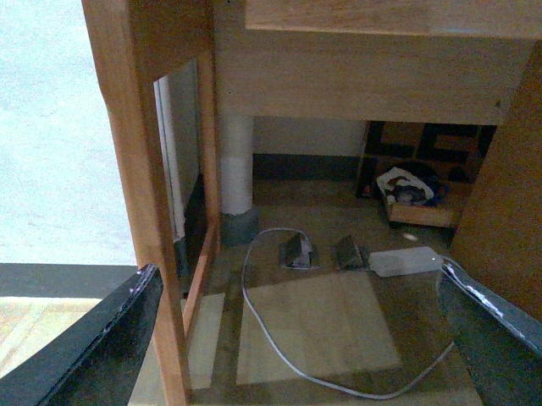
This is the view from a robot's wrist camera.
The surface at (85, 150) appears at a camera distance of 26.1 in.
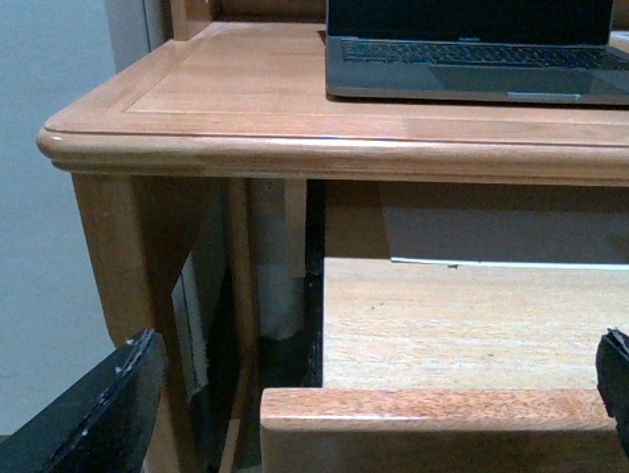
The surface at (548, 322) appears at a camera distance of 11.5 in.
